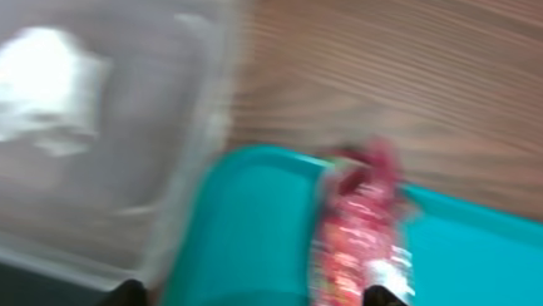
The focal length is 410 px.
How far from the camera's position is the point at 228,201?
29.5 centimetres

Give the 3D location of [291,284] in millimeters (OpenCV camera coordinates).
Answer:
(14, 95, 294)

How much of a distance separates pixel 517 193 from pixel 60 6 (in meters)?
0.364

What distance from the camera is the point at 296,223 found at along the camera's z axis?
295 mm

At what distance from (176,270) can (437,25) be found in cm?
26.3

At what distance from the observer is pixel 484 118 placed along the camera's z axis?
30.4 cm

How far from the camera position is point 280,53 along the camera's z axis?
303mm

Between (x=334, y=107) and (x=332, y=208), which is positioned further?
(x=334, y=107)

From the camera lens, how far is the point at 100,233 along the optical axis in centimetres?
29.2

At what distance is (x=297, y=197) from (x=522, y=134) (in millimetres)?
172

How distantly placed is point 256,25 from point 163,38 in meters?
0.069

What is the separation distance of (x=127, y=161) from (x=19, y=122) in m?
0.086

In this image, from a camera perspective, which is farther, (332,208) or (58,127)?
(58,127)

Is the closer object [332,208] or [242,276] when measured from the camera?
[332,208]

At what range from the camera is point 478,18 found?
30.7 cm

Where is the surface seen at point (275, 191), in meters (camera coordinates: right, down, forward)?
(0.002, 0.028, 0.296)

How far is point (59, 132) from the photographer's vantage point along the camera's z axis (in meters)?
0.294

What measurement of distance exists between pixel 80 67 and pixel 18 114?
5.9 centimetres

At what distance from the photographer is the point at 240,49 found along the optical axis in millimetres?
303

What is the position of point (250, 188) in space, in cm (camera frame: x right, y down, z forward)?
(-1.6, 2.6, 29.5)

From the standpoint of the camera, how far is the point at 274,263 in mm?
294
